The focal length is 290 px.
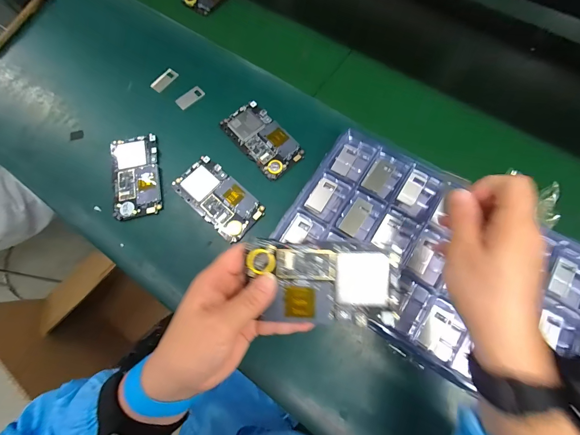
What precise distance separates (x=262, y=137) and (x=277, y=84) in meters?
0.09

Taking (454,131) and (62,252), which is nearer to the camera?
(454,131)

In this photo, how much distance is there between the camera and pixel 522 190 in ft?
0.65

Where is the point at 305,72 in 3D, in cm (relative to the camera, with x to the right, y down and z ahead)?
(2.8, -26.5, 52.8)

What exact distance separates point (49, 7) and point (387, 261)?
738 millimetres

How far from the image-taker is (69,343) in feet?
2.10

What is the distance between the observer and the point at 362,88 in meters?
0.66

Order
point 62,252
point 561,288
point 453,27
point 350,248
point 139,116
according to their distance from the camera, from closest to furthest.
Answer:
point 350,248, point 561,288, point 139,116, point 453,27, point 62,252

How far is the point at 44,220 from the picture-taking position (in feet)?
2.34

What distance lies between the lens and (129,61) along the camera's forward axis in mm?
481

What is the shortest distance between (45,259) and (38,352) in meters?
0.72

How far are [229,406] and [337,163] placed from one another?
37.8cm

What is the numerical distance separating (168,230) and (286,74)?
349 millimetres

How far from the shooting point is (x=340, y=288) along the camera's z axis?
23.7cm

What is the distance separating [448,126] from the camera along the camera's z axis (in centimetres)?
61.5

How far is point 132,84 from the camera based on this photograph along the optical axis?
0.47m

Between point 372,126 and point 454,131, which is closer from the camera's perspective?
point 454,131

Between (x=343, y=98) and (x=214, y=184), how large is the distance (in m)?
0.42

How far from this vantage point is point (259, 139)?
42.1 centimetres

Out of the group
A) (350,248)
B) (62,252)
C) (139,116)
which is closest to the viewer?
(350,248)

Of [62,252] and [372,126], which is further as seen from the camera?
[62,252]

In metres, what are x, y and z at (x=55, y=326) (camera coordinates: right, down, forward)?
(-0.480, 0.222, 0.593)

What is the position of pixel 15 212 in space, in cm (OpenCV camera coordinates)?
(-60.2, -1.2, 63.6)
